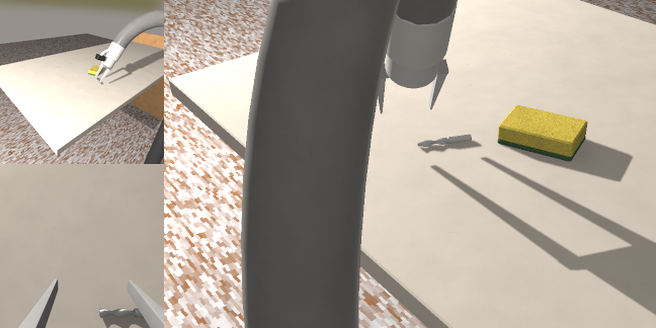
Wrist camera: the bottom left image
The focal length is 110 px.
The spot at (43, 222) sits 0.167m from the camera.
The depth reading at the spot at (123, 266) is 0.148m.
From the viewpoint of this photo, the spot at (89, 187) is 0.180m away.
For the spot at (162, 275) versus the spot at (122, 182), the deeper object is the spot at (122, 182).
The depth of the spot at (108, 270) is 0.147m.
